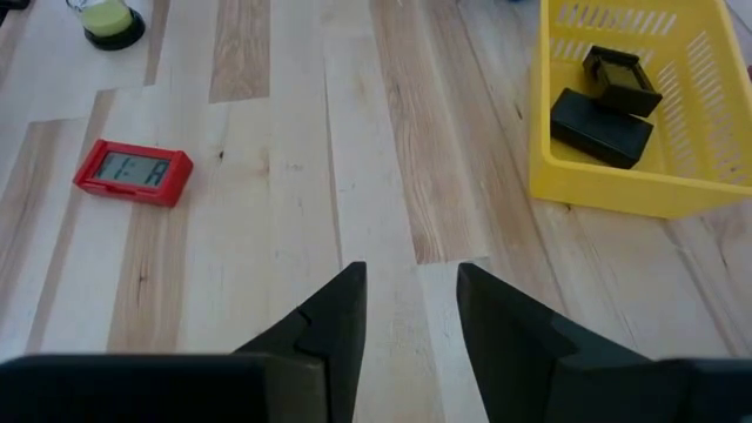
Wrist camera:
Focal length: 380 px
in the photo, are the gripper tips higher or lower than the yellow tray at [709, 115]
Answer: Lower
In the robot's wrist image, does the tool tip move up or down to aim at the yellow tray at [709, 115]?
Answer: Up
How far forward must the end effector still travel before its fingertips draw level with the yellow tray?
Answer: Around 5.3 in
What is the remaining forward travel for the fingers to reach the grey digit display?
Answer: Around 5.8 in
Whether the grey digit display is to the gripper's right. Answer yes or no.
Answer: No
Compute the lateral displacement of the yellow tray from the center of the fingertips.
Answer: Right: 7.3 in
